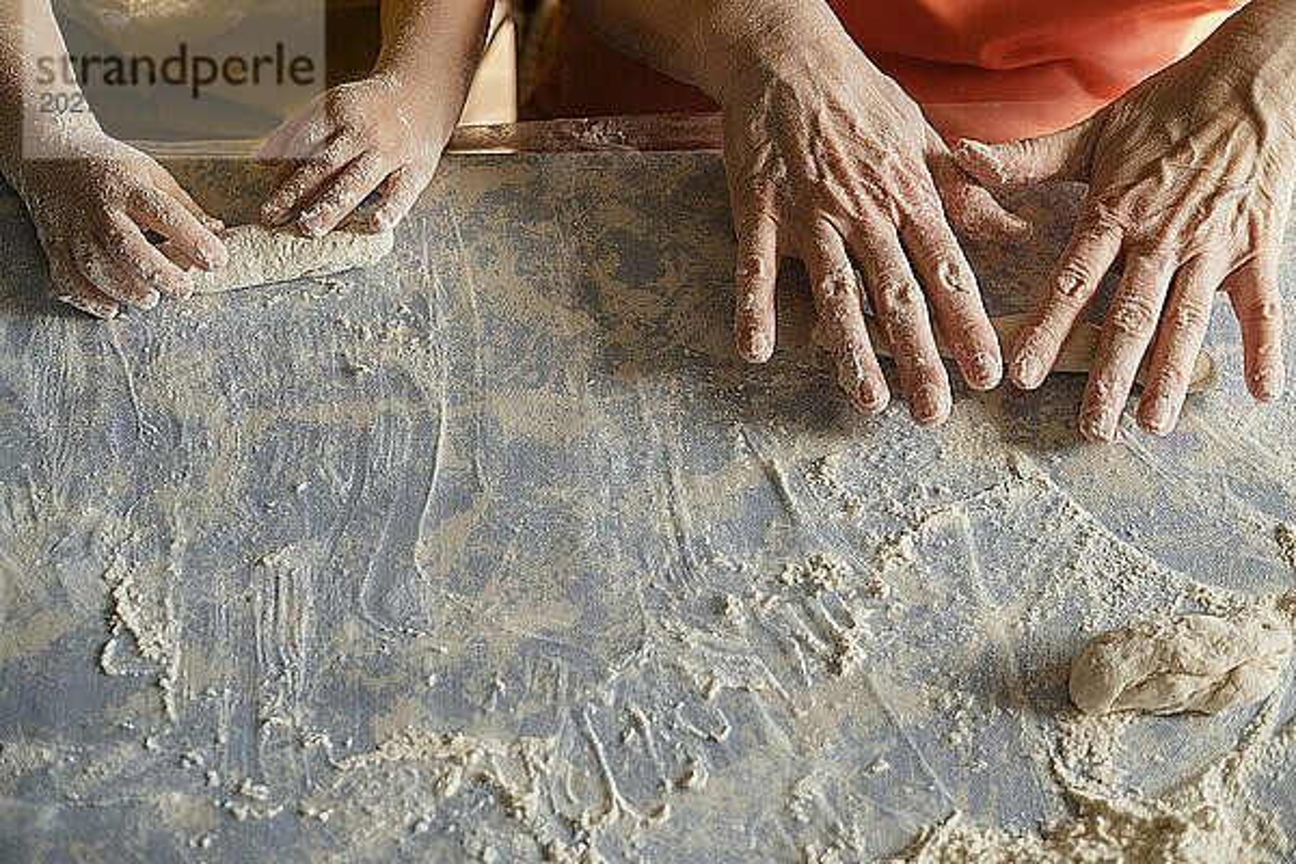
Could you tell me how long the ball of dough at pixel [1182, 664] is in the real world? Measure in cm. roughly 8.8cm
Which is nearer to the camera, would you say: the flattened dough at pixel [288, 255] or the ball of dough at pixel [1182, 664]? the ball of dough
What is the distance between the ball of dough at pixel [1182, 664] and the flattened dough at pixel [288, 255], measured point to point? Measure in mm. roughly 440mm
